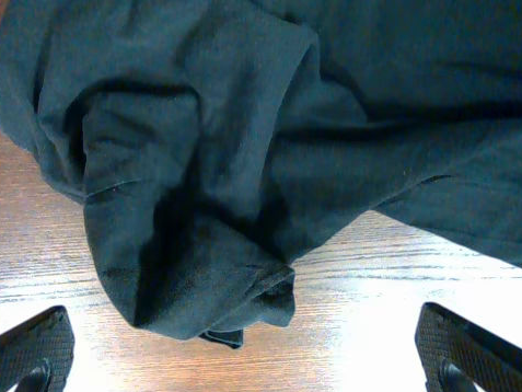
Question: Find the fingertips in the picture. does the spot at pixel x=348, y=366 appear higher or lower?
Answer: In the picture, the spot at pixel x=348, y=366 appears lower than the fingertips.

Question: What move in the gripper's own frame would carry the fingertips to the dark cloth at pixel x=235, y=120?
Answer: Estimate: 0.7 centimeters to the left, 1.5 centimeters up and 16.0 centimeters forward.

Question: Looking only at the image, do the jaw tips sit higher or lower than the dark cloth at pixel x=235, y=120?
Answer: In the image, the jaw tips appear lower than the dark cloth at pixel x=235, y=120.

